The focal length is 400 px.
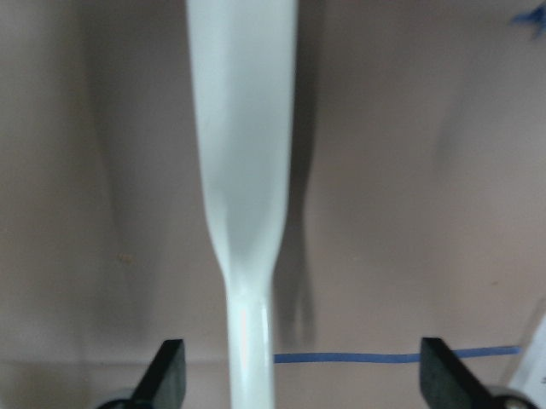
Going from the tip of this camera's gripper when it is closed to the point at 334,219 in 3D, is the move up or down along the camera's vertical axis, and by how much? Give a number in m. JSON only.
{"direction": "up", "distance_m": 0.049}

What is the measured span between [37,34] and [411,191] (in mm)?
220

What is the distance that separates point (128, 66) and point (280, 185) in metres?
0.098

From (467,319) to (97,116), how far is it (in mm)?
294

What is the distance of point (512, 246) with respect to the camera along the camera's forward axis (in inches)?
10.89

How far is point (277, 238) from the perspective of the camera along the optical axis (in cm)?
19.9

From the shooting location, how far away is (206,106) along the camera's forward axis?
0.158m

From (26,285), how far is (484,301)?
12.73 inches

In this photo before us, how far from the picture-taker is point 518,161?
244mm

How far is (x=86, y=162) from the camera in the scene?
8.71 inches

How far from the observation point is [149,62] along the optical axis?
198 millimetres

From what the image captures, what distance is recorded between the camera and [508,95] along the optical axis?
22.3 centimetres

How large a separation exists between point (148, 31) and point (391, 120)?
0.447ft

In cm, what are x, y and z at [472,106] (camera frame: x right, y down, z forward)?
(11.2, -5.7, 22.4)

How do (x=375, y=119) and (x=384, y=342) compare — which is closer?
(x=375, y=119)

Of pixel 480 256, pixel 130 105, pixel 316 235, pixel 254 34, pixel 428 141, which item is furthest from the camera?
pixel 480 256

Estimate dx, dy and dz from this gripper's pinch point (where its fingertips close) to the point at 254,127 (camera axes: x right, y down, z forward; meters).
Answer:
(-0.021, -0.090, 0.001)

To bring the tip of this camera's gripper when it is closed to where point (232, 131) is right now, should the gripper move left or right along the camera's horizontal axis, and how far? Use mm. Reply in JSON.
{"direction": "left", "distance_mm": 30}

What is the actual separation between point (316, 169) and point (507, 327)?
8.48 inches

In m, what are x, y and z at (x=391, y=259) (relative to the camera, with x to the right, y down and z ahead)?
(0.080, 0.037, 0.272)

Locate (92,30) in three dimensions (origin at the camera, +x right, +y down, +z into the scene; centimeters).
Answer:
(-8.8, -8.5, 18.9)

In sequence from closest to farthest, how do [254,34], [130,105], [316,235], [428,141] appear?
[254,34] → [130,105] → [428,141] → [316,235]

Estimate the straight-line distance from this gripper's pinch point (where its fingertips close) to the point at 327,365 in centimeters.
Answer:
17.5

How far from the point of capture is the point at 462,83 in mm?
217

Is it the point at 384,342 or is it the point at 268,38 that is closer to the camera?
the point at 268,38

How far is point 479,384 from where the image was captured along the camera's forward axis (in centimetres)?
11.5

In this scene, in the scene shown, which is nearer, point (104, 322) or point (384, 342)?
point (104, 322)
